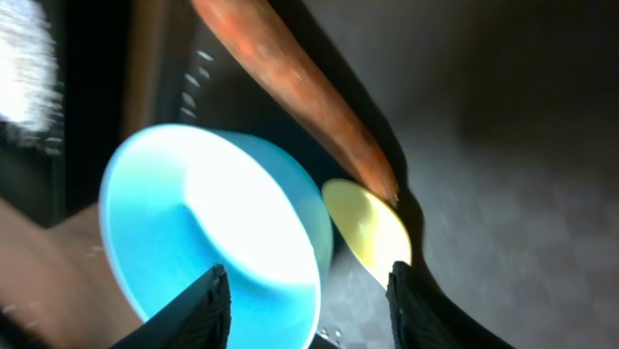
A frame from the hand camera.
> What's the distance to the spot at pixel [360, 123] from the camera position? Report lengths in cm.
13.8 cm
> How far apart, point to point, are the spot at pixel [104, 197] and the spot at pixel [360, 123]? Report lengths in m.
0.124 m
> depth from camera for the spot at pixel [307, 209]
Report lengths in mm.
132 mm
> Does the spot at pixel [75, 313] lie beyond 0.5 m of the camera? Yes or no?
no
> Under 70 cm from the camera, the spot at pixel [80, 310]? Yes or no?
yes
